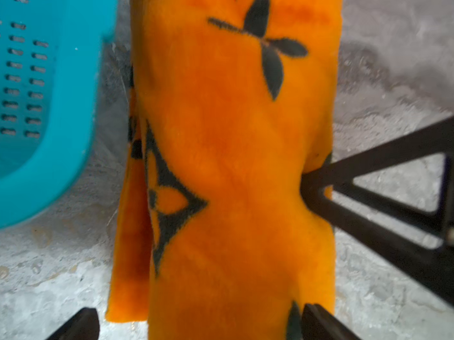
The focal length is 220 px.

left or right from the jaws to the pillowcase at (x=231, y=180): Right.
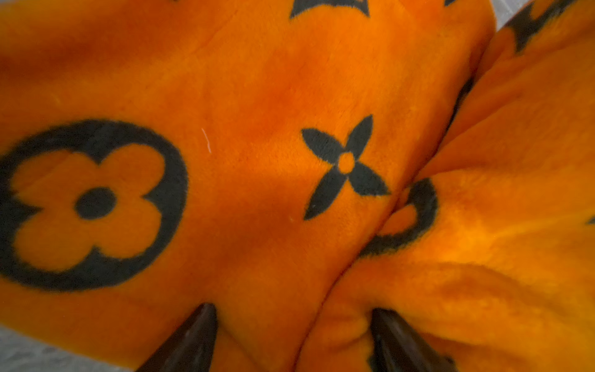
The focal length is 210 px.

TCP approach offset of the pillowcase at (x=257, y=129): 1.4 inches.
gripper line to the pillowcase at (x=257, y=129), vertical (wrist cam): Up by 2.6 inches.
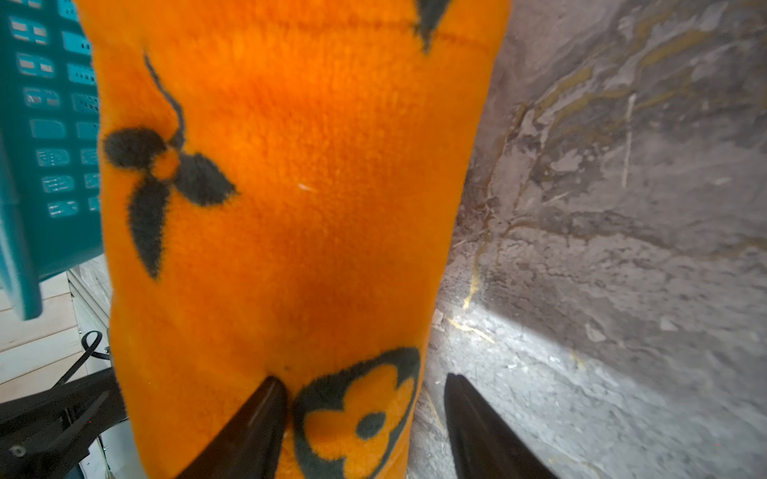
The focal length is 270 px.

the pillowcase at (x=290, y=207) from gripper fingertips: 2.6 inches.
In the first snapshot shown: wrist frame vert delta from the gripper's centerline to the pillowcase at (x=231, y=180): Up by 1.8 inches.
